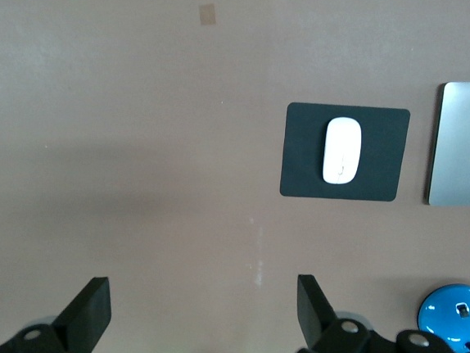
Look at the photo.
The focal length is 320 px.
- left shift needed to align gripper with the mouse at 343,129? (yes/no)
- No.
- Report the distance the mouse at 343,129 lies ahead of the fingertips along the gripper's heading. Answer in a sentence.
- The forward distance from the fingertips along the gripper's pointing direction to the mouse at 343,129 is 36.2 cm.
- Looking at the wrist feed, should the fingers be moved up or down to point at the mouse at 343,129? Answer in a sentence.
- Going by the hand-eye camera, the hand must shift toward the mouse at 343,129 up.
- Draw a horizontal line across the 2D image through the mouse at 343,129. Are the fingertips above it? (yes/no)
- No.
